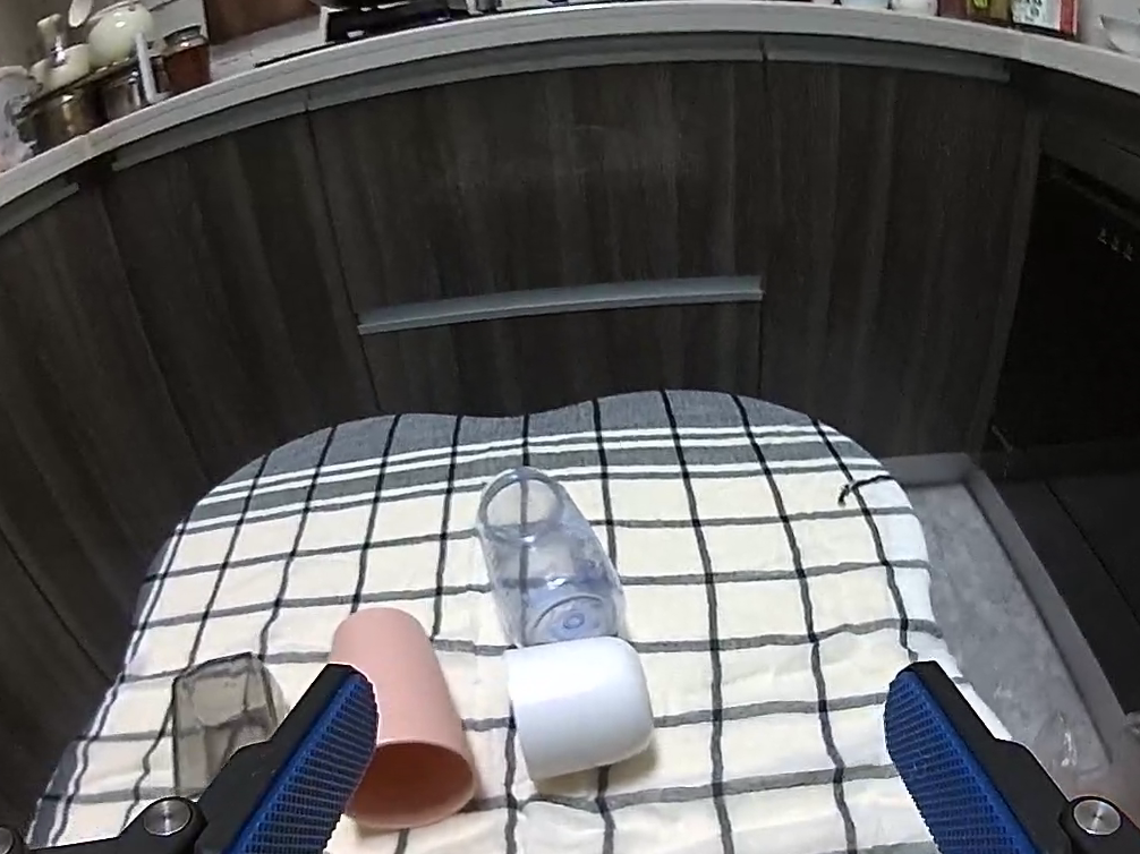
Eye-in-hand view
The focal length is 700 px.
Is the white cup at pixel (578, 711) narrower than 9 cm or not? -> Yep.
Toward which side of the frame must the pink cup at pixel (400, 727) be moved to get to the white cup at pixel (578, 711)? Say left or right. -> Right.
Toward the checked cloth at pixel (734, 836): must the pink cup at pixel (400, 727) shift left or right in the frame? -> Right.
